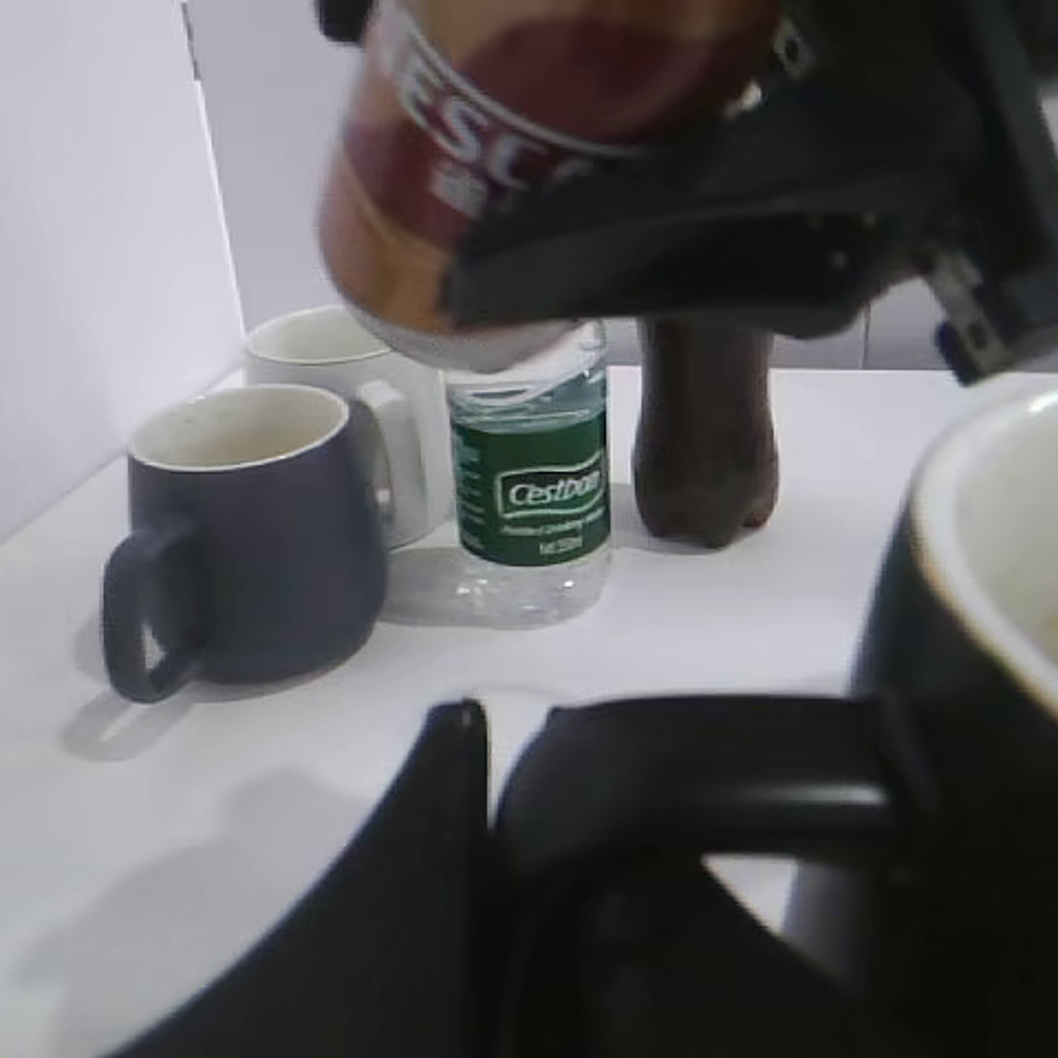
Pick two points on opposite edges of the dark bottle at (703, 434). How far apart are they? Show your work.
Real size ≈ 5.3 cm
Edges: (638, 434), (772, 434)
Apparent size = 772 - 638 = 134 px
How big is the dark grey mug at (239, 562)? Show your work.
Real size ≈ 11.2 cm
Edges: (218, 392), (255, 685)
Apparent size = sqrt((255 - 218)^2 + (685 - 392)^2) = 295 px
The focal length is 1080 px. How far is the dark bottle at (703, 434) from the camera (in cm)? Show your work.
Distance from the camera = focal length * real size / apparent size = 1080 * 5.3 / 134 = 42.7 cm
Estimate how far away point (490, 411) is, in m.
0.368
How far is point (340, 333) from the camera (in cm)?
47.7
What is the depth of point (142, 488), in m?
0.356
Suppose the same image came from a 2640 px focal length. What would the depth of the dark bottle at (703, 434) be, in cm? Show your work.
Distance from the camera = focal length * real size / apparent size = 2640 * 5.3 / 134 = 104.4 cm
